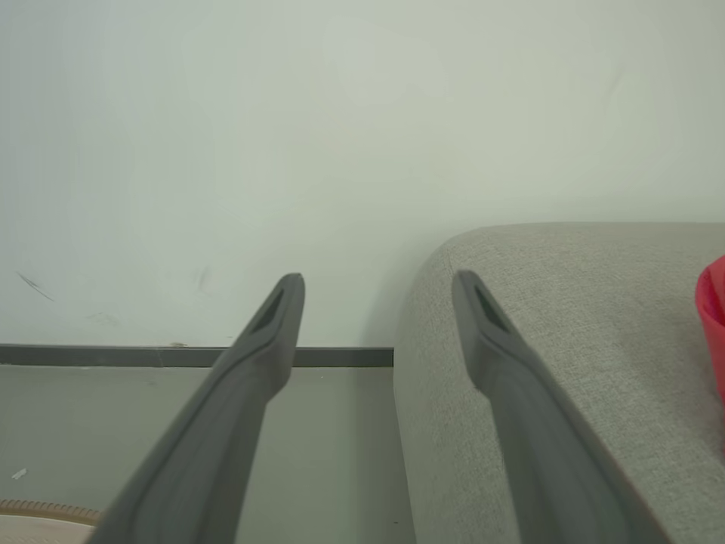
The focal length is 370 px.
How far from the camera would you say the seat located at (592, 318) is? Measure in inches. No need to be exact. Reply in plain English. 10 in.
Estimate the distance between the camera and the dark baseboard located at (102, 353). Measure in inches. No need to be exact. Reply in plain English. 24 in, roughly.
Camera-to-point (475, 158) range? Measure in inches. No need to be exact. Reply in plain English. Around 17 in.
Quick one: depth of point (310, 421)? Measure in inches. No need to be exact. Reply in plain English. Around 22 in.
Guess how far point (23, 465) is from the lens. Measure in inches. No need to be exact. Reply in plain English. Point (23, 465) sits about 19 in away.
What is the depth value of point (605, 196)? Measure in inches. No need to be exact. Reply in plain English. 19 in from the camera.
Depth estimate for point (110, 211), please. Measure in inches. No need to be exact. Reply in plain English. 18 in, roughly.
